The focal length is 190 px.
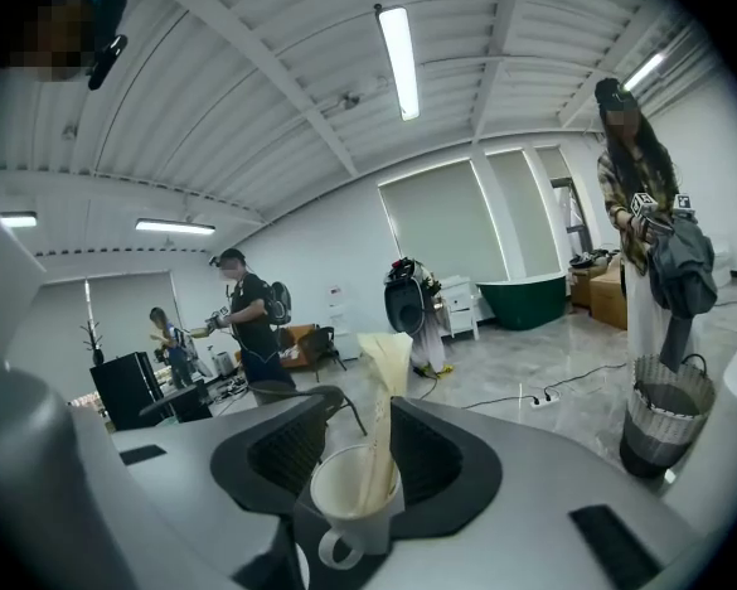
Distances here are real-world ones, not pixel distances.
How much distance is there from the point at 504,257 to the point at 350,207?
99.07 inches

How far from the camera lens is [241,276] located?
1387 millimetres

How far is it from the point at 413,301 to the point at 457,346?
109.0 cm

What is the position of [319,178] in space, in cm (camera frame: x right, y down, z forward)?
(-76.7, -186.2, 271.0)

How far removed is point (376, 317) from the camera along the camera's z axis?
9.807 ft

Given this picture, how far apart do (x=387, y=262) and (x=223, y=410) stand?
10.384 ft

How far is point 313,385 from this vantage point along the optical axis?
7.104 feet

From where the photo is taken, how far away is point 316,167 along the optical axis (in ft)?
7.889

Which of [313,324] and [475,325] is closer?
[475,325]

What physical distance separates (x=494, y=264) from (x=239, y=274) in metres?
3.213

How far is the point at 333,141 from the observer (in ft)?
6.050

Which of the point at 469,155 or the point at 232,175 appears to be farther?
the point at 469,155

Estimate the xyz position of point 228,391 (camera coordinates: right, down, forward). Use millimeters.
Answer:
(-2237, 1538, 2403)

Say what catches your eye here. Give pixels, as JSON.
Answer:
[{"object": "cup", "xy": [349, 509]}, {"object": "toothbrush", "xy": [384, 402]}]

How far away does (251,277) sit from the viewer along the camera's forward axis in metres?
1.367

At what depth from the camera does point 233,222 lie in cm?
301.0

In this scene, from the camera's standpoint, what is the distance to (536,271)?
7.817 ft

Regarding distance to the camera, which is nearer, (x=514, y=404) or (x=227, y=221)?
(x=514, y=404)
